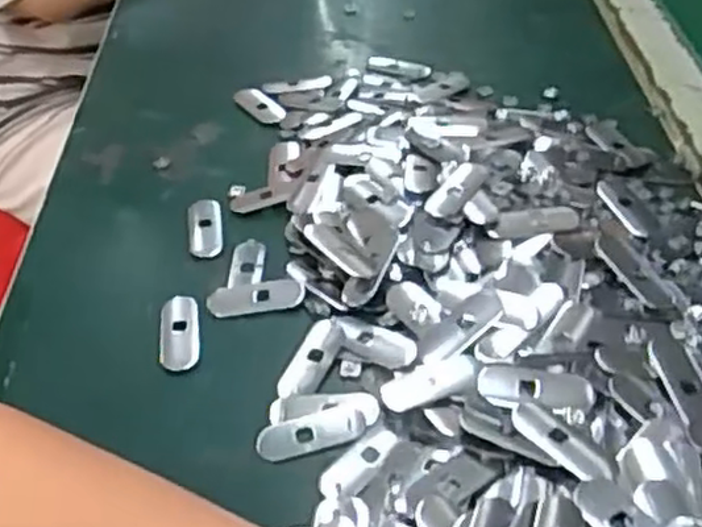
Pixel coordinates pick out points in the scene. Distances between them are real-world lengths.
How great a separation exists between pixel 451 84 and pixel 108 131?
0.242 meters

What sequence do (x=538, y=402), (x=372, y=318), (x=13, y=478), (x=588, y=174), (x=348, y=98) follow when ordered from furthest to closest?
(x=348, y=98)
(x=588, y=174)
(x=372, y=318)
(x=538, y=402)
(x=13, y=478)

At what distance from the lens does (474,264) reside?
1.465 feet

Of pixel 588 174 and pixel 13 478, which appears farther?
pixel 588 174

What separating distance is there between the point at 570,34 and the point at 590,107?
0.100 metres

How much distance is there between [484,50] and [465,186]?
0.655 feet

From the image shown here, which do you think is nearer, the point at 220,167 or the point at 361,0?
the point at 220,167

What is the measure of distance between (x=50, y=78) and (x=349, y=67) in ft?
1.384

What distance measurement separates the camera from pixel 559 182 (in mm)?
492

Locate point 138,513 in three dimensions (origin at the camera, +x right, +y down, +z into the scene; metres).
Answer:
(-0.066, 0.077, 0.264)

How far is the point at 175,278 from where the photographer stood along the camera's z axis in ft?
1.575

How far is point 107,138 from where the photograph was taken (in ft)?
1.921

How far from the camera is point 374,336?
43.1 centimetres

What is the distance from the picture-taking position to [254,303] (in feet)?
1.488

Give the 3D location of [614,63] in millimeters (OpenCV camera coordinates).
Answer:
(189, -143, 614)

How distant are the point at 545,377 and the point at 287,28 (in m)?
0.398

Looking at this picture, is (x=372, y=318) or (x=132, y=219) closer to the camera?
(x=372, y=318)

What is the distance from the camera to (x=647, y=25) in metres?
0.652

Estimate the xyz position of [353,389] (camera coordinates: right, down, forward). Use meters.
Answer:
(0.001, 0.060, 0.410)

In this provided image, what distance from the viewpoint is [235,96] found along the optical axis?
607 millimetres

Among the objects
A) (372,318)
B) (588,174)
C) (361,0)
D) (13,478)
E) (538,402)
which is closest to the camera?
(13,478)

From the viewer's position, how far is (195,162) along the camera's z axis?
21.96 inches

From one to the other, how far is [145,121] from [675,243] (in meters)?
0.358
